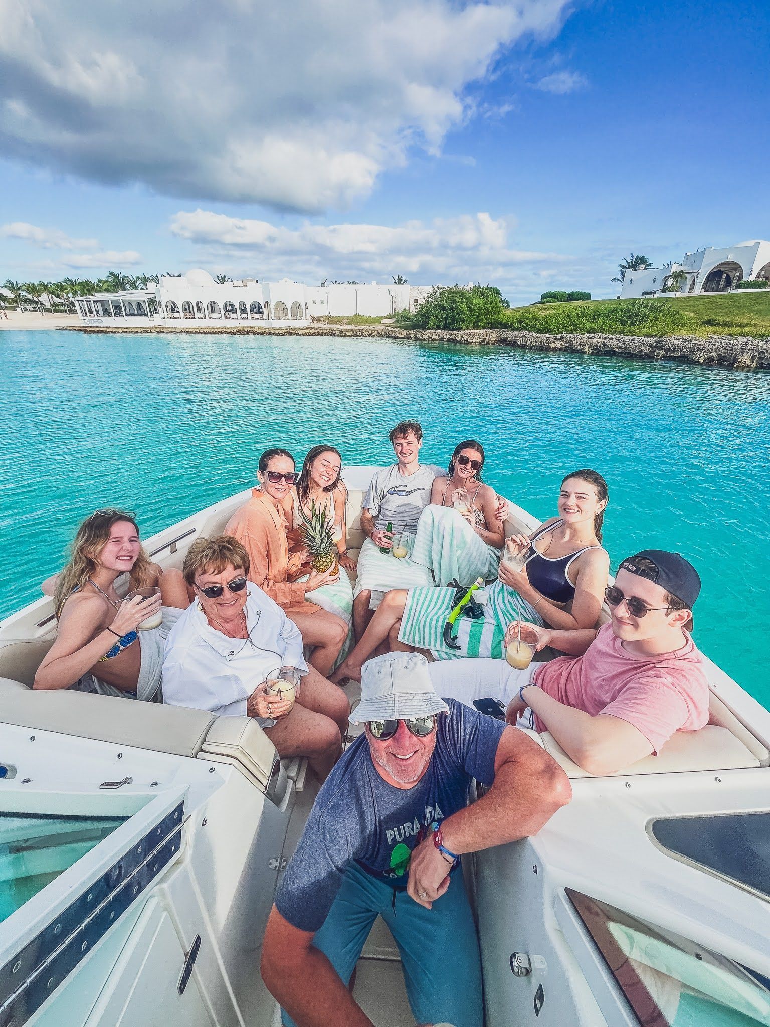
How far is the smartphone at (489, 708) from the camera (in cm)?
217.0
